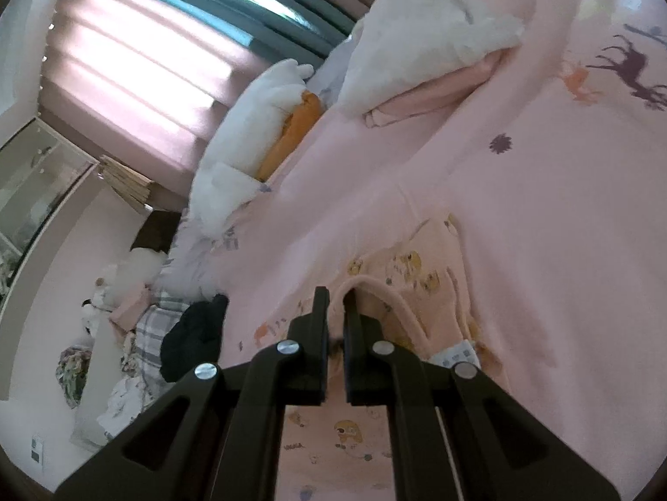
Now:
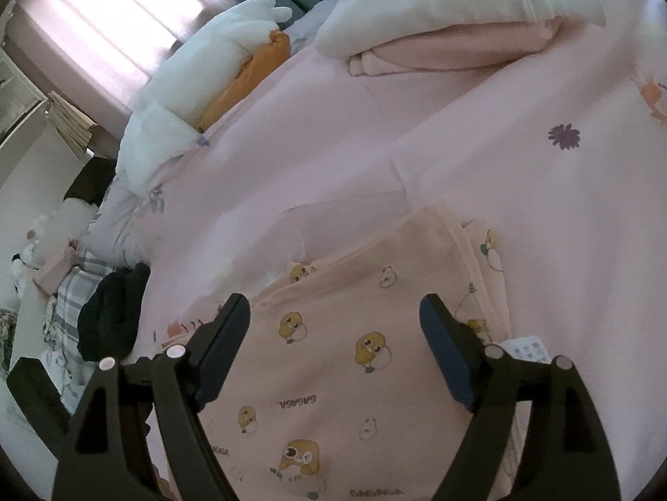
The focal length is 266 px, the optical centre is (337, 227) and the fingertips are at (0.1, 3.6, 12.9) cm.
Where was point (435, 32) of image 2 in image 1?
[413, 89]
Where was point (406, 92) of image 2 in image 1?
[407, 133]
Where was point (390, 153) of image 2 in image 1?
[397, 179]
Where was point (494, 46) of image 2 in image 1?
[452, 89]
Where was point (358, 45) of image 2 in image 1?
[367, 107]
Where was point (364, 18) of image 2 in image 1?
[365, 89]
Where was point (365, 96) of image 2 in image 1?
[380, 141]
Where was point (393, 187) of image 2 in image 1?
[401, 202]
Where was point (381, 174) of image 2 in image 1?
[394, 194]
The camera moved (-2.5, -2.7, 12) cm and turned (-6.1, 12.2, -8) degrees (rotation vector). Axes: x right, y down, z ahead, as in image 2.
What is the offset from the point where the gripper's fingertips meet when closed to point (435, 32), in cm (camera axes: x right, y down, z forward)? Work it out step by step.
Match in image 1: (413, 89)
Lens distortion: too large to triangulate
Depth ≈ 17.6 cm
Right of the camera ≈ 8.7 cm
Down from the camera ≈ -17.2 cm
From the fingertips = (right, down, depth) - fingertips = (8.7, -17.2, 17.6) - (0.1, 3.6, 12.9) = (8.6, -20.8, 4.7) cm
Between the fingers? no
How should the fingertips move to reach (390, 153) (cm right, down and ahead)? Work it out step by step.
Match in image 1: (397, 179)
Lens distortion: small
Without the rotation = (397, 179) rotated by (6.1, -12.2, 8) degrees = (348, 156)
Parallax in x = 348 - 390 = -42 px
Pixels from centre = 348 - 337 = 11 px
Depth = (focal length · move right - pixels from centre · move ahead) / parallax = (266 · (-2.5) - 11 · 12) / (-42) = (-665 - 132) / (-42) = -797 / (-42) = 19.0 cm
Right of the camera ≈ 4.0 cm
Down from the camera ≈ -5.5 cm
From the fingertips = (right, down, depth) - fingertips = (4.0, -5.5, 19.0) - (0.1, 3.6, 12.9) = (3.9, -9.1, 6.1) cm
Between the fingers? no
